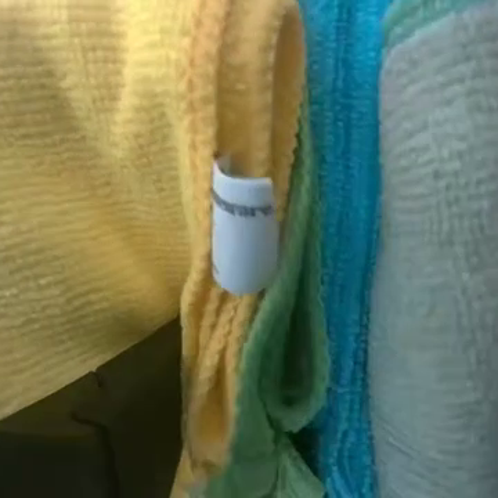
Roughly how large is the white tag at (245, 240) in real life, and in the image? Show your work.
Actual size: about 1.9 cm
Edges: (245, 294), (247, 177)
Apparent size = sqrt((247 - 245)^2 + (294 - 177)^2) = 117 px
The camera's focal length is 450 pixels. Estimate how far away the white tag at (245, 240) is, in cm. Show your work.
Depth = focal length * actual size / apparent size = 450 * 1.9 / 117 = 7.3 cm
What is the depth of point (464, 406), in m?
0.07
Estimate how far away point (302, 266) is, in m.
0.08
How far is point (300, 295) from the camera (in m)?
0.08
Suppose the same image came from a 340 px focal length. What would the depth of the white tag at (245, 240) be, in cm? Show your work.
Depth = focal length * actual size / apparent size = 340 * 1.9 / 117 = 5.5 cm
